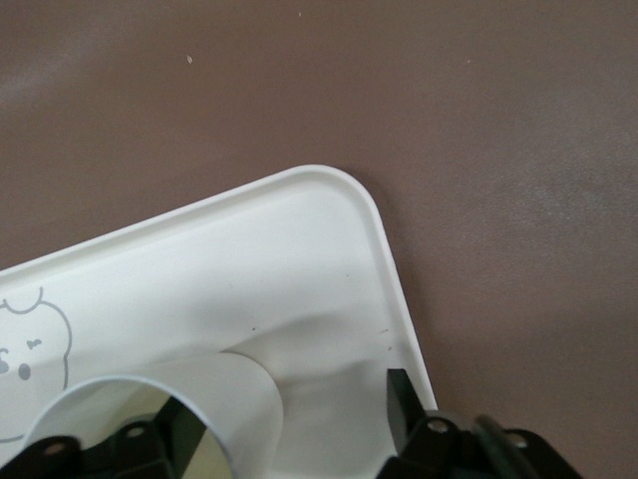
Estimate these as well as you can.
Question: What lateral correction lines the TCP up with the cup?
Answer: Just about 3 centimeters left.

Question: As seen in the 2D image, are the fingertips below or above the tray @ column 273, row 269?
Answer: The fingertips appear below the tray @ column 273, row 269 in the 2D image.

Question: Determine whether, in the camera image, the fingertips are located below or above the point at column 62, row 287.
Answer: In the camera image, the fingertips are below the point at column 62, row 287.

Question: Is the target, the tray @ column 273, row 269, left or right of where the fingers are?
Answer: The answer is left.

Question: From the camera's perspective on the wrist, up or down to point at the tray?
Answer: Should be up.

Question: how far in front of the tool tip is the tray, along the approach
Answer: Estimated 3 centimeters.

